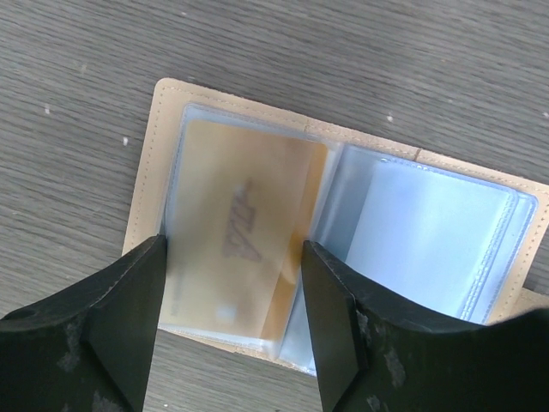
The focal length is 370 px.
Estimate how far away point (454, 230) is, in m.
0.142
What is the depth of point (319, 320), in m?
0.114
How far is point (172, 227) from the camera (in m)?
0.151
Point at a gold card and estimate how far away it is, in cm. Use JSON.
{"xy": [243, 197], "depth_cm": 14.5}
